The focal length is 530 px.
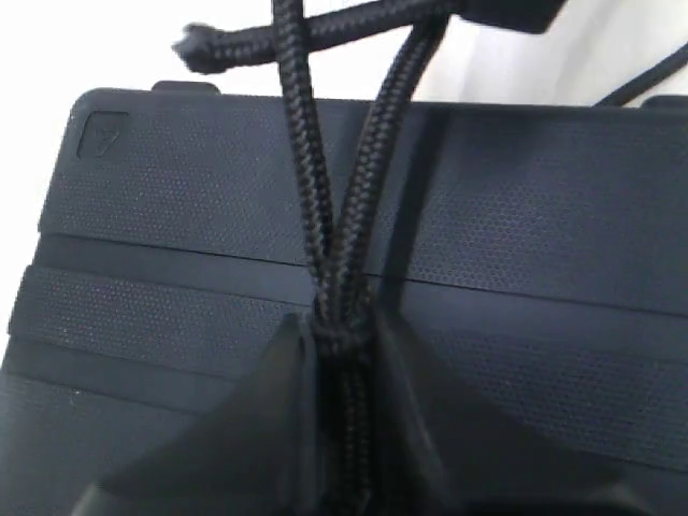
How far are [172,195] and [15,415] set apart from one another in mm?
89

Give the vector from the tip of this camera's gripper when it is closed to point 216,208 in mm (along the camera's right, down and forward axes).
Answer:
(-43, -40, 54)

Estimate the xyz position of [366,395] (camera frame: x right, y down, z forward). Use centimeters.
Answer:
(0.5, 3.4, 11.1)

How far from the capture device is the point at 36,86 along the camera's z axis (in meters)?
0.293

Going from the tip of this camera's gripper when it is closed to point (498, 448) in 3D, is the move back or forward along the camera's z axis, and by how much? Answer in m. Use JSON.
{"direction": "back", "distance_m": 0.056}

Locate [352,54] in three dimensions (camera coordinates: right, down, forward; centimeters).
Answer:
(0.5, -8.4, 24.8)

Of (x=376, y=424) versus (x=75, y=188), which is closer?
(x=376, y=424)

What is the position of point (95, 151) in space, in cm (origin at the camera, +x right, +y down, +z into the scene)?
(-8.8, -2.9, 19.0)

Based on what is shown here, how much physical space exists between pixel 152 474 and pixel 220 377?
105 millimetres

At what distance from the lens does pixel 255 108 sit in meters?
0.179

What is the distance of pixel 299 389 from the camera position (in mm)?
85

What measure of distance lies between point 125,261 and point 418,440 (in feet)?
0.454

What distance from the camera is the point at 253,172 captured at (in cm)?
17.3

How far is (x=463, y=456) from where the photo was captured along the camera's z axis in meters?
0.061

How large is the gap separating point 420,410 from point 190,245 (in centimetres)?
11.7

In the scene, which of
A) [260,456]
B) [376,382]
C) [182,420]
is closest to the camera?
[260,456]

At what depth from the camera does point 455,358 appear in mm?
144

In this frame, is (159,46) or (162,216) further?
(159,46)

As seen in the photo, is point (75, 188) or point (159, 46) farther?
point (159, 46)

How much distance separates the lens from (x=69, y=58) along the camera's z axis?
0.291 meters

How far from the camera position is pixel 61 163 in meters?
0.193

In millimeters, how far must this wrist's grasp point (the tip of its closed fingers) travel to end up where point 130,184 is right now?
110

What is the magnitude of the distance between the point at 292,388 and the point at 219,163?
11.0 cm

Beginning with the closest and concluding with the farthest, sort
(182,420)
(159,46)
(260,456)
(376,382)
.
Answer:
(260,456)
(376,382)
(182,420)
(159,46)

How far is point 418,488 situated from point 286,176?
119 millimetres

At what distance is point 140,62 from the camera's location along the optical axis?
0.278m

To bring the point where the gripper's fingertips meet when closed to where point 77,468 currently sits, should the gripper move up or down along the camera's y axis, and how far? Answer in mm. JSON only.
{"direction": "down", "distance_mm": 41}
